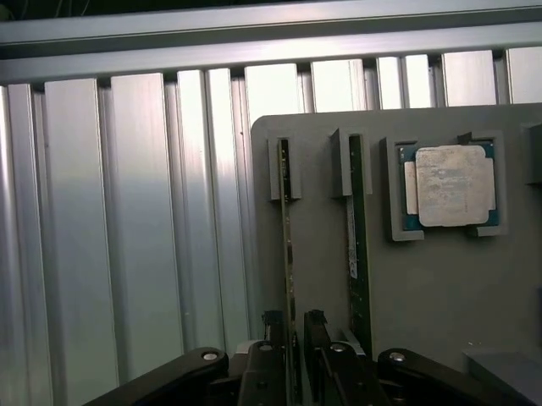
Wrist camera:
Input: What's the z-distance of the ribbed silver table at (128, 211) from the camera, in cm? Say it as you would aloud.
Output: Nineteen centimetres
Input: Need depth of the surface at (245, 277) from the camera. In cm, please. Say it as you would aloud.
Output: Twenty centimetres
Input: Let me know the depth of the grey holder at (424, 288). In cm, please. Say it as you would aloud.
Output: Nineteen centimetres
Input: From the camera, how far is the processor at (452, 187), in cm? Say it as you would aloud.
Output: Eighteen centimetres
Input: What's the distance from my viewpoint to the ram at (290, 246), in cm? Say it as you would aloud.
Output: Eighteen centimetres
